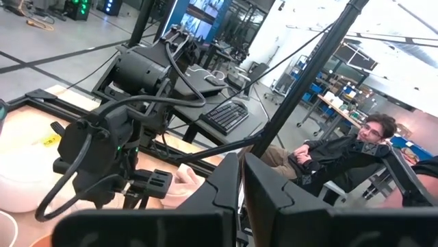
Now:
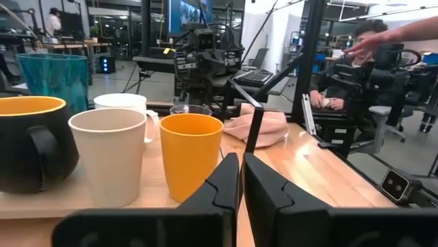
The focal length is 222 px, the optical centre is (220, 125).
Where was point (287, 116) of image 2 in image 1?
hidden
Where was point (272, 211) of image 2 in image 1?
on the gripper
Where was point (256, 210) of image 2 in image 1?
on the gripper
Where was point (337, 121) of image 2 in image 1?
hidden
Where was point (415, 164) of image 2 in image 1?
hidden
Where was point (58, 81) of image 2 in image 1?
out of view
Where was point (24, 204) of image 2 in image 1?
out of view
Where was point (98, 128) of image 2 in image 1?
out of view
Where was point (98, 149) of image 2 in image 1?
out of view
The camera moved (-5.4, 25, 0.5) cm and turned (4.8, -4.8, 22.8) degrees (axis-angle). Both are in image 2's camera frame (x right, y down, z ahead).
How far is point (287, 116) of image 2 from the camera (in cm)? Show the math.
Match in image 1: hidden, so can't triangulate
Depth by eye ≈ 80.5 cm
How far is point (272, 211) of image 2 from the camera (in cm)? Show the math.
Match in image 1: it moves with the camera, so can't triangulate
Depth by eye ≈ 6.4 cm
